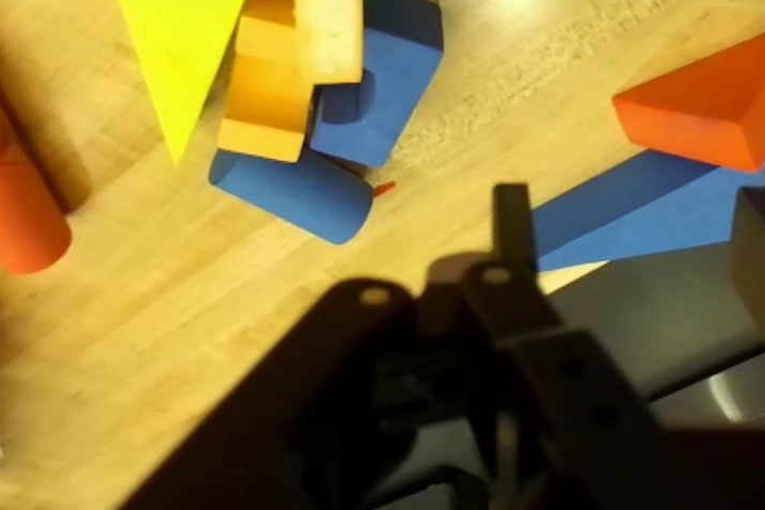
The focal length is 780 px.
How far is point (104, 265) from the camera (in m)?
0.458
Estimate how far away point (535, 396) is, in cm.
9.0
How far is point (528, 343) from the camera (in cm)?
10.0
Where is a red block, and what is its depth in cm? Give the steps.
Pixel: (706, 115)
Endpoints: (705, 57), (753, 171)
Size in pixels = √((753 - 705)² + (171 - 57)²) = 124 px
True size ≈ 6.1 cm
Distance = focal length · true size / size in pixels = 780 · 6.1 / 124 = 38.4 cm
